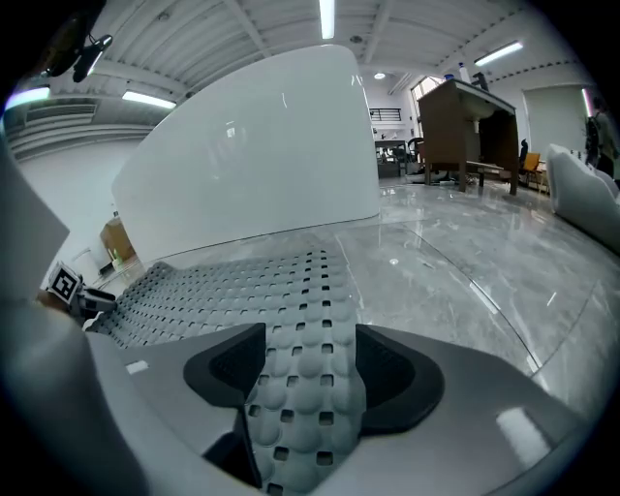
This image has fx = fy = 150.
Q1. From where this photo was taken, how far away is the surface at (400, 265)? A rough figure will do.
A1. 204 millimeters

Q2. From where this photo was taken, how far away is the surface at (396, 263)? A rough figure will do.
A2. 213 millimeters

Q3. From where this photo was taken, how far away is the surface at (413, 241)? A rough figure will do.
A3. 260 millimeters

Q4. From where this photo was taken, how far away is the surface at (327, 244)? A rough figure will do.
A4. 317 millimeters

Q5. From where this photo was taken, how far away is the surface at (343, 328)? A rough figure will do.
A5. 135 millimeters

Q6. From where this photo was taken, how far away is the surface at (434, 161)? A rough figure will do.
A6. 879 millimeters

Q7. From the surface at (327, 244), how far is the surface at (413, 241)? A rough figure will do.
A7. 177 millimeters

